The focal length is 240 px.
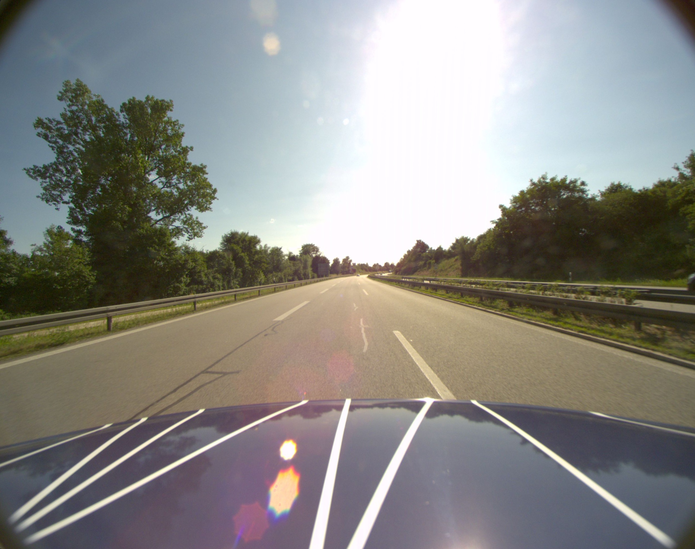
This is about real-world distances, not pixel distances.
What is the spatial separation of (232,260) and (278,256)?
30.1 meters

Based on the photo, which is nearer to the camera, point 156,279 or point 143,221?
point 156,279

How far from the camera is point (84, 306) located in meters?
24.1

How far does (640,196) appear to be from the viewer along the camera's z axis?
24.5 m

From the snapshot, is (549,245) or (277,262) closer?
(549,245)

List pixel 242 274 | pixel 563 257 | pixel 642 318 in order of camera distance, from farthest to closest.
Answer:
pixel 242 274
pixel 563 257
pixel 642 318

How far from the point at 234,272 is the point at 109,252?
17.5 metres

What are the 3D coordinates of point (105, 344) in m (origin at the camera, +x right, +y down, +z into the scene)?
(-6.32, 1.76, 6.34)

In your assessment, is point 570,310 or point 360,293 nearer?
point 570,310

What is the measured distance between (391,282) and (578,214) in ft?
74.6

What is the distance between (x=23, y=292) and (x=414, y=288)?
3758 cm

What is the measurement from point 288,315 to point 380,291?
12617mm

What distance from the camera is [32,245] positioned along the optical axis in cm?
2131

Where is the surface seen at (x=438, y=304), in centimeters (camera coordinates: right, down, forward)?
(450, 136, 1223)

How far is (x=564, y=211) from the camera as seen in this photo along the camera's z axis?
33068 millimetres

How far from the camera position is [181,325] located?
8533 millimetres

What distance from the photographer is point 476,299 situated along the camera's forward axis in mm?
11870

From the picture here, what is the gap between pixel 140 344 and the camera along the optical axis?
20.7 feet

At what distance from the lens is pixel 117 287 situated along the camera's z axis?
27.2 metres

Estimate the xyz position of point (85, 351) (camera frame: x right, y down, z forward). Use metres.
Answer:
(-6.22, 1.77, 5.78)

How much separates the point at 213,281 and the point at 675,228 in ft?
177

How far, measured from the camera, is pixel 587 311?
5.64m

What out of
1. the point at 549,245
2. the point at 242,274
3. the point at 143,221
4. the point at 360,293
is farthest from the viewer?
the point at 242,274
